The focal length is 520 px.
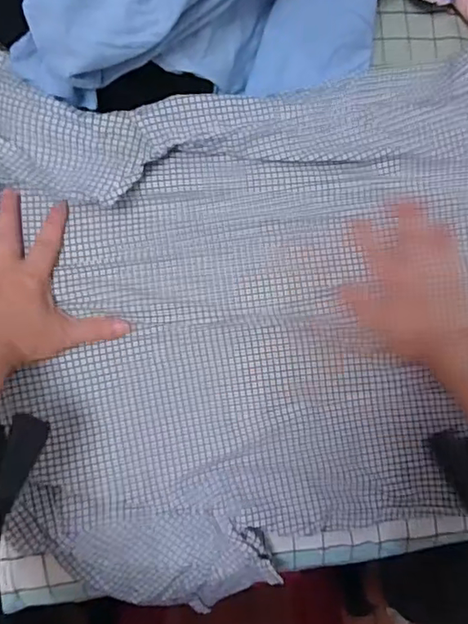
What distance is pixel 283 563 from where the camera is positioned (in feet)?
1.715

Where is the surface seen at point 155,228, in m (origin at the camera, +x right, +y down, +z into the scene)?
(-0.077, -0.085, 0.533)

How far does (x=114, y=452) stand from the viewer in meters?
0.510

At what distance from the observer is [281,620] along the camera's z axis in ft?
3.084

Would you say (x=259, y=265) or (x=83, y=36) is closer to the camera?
(x=83, y=36)

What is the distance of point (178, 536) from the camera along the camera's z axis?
1.639ft

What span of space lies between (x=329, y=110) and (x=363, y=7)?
103 millimetres

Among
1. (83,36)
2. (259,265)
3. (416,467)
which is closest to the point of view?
(83,36)

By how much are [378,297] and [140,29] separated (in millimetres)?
328

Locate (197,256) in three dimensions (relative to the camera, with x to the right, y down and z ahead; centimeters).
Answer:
(-3.6, -5.8, 54.1)

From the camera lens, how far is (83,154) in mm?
513

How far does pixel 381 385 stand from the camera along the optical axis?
1.674ft

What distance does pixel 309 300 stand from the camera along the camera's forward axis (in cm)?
53.8

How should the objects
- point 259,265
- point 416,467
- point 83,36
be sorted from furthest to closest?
point 259,265 > point 416,467 > point 83,36

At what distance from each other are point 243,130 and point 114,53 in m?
0.138

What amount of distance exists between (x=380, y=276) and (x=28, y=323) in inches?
13.47

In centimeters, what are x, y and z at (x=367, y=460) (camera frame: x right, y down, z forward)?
(13.2, 14.5, 50.1)

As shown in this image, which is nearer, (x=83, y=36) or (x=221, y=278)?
(x=83, y=36)

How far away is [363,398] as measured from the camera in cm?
51.3

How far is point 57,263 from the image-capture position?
0.536 meters

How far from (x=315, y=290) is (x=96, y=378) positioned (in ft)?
0.770

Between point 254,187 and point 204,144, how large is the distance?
0.215 feet

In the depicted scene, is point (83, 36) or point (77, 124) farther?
point (77, 124)
